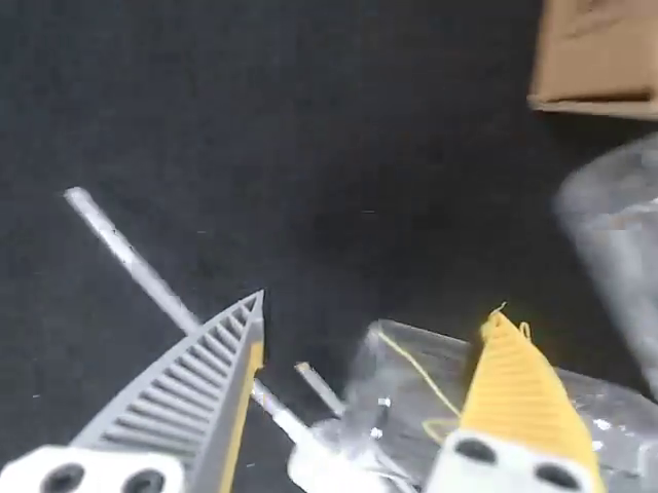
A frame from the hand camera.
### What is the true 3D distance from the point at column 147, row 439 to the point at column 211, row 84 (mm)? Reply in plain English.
The Euclidean distance from the point at column 147, row 439 to the point at column 211, row 84 measures 96 mm.

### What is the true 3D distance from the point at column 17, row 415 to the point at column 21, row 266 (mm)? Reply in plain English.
The Euclidean distance from the point at column 17, row 415 to the point at column 21, row 266 measures 55 mm.

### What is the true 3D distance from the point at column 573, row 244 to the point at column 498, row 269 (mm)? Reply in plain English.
The Euclidean distance from the point at column 573, row 244 to the point at column 498, row 269 measures 23 mm.

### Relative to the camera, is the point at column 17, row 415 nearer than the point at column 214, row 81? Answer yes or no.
no

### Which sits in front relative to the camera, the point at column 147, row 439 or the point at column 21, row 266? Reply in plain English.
Of the point at column 147, row 439 and the point at column 21, row 266, the lower depth value goes to the point at column 147, row 439.

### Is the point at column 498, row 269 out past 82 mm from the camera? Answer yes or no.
yes

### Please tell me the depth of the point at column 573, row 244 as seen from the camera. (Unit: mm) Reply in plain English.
In this image, the depth of the point at column 573, row 244 is roughly 143 mm.

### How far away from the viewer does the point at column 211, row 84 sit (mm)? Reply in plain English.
From the viewpoint of this photo, the point at column 211, row 84 is 135 mm away.

